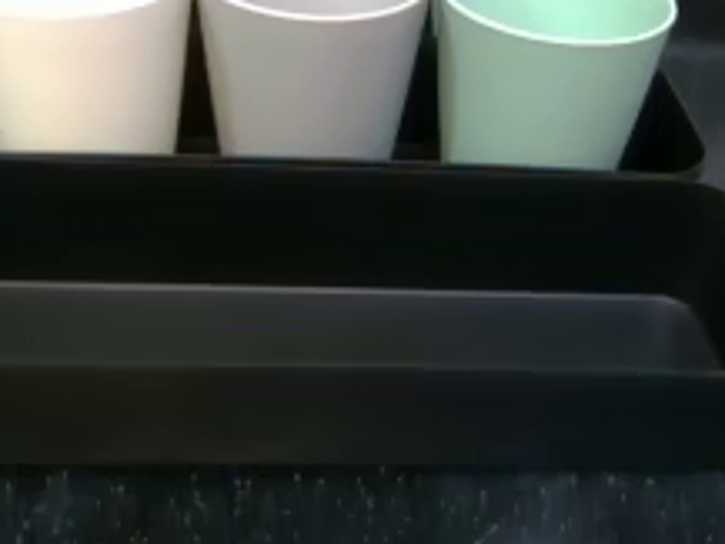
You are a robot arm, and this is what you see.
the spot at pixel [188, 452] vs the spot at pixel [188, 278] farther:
The spot at pixel [188, 278]
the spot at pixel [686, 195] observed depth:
337 mm
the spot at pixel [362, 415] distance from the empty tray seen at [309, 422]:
14 mm
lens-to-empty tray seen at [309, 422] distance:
283 mm
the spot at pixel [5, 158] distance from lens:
319 mm
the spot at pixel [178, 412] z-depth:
277 mm
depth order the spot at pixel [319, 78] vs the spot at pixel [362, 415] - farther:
The spot at pixel [319, 78]
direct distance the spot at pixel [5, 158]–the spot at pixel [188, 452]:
104 mm
